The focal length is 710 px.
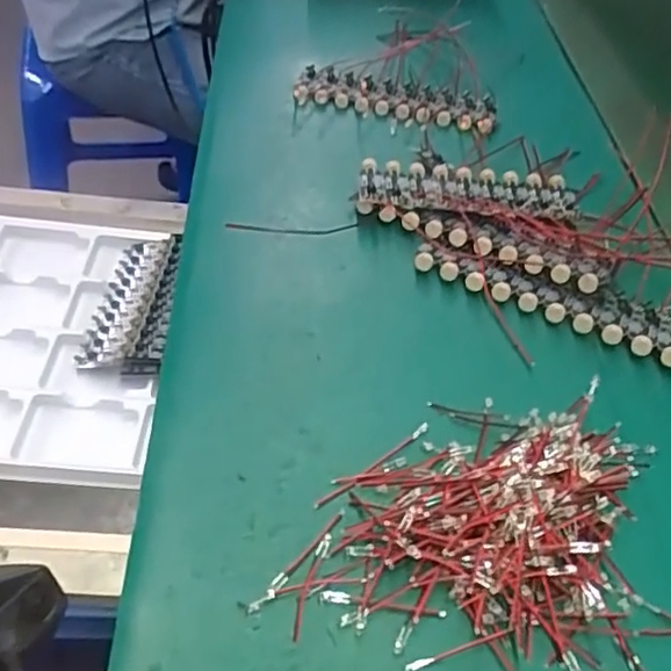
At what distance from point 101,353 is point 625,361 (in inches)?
16.44

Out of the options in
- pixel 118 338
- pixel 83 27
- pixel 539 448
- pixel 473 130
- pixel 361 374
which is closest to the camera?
pixel 539 448

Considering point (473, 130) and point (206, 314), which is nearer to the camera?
point (206, 314)

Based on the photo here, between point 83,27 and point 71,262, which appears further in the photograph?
point 83,27

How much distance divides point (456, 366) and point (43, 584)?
22.2cm

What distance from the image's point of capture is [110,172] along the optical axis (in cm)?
148.2

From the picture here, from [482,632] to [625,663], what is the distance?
57 mm

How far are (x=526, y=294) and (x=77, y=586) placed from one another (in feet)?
1.098

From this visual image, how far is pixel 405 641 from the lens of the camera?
277 millimetres

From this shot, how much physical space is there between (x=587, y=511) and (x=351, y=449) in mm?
107

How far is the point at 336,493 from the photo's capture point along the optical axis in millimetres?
319

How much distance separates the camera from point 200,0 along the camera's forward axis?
3.310 feet

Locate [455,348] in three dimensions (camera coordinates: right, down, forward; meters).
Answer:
(0.064, 0.007, 0.379)

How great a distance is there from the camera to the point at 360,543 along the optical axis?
11.81 inches

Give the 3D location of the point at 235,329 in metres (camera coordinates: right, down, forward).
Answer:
(-0.053, -0.003, 0.375)

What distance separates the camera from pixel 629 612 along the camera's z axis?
28.9 cm

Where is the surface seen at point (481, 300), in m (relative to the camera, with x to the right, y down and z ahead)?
(0.082, -0.020, 0.402)

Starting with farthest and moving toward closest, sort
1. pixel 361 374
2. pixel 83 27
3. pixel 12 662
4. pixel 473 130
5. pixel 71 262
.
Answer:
1. pixel 83 27
2. pixel 71 262
3. pixel 473 130
4. pixel 361 374
5. pixel 12 662

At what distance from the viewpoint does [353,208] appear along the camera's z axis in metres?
0.461

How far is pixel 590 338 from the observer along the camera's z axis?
388mm

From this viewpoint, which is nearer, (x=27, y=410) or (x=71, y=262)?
(x=27, y=410)

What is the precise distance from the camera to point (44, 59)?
1.013 meters

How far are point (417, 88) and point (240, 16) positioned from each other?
18.8 cm
